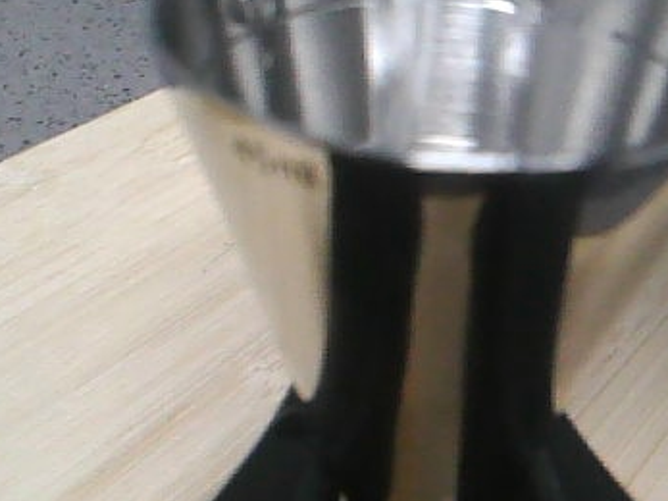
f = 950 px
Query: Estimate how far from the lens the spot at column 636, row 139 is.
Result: Roughly 10.6 centimetres from the viewpoint.
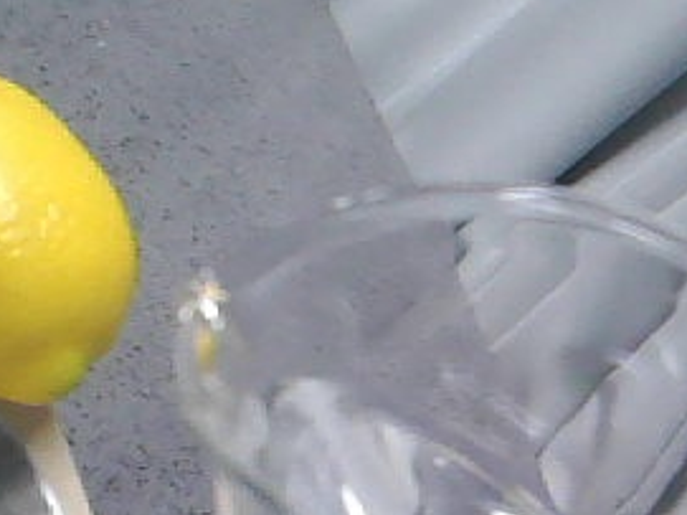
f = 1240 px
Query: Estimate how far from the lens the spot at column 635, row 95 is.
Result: Roughly 63.2 centimetres from the viewpoint.
